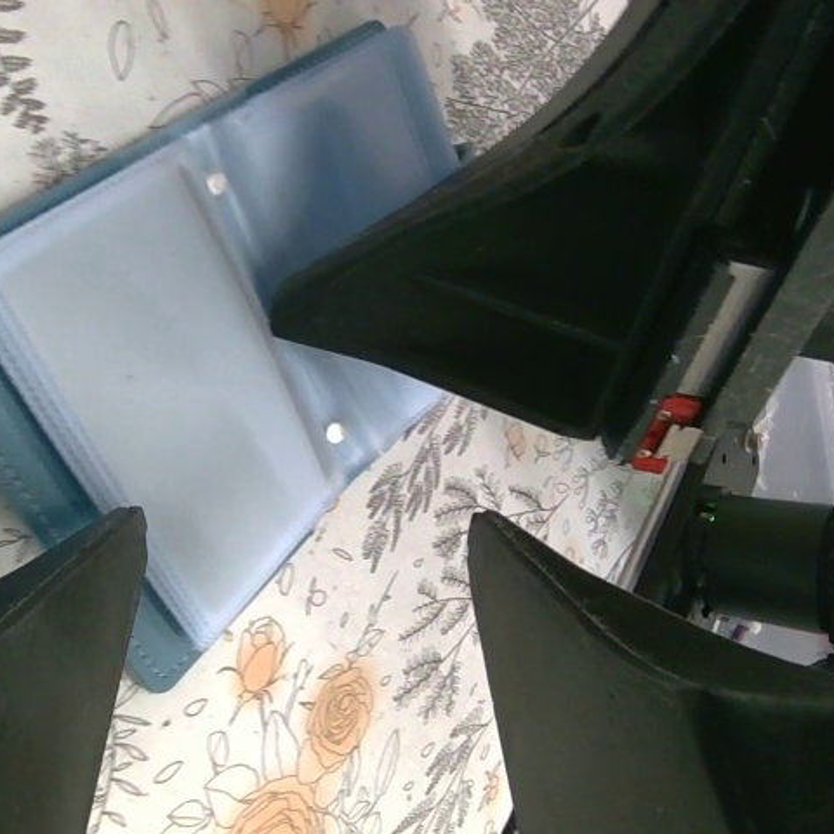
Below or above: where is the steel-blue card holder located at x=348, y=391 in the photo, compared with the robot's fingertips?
In the photo, the steel-blue card holder located at x=348, y=391 is above the robot's fingertips.
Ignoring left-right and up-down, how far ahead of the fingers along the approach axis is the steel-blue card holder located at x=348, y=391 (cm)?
The steel-blue card holder located at x=348, y=391 is 5 cm ahead.
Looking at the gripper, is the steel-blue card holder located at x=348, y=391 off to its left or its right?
Right!
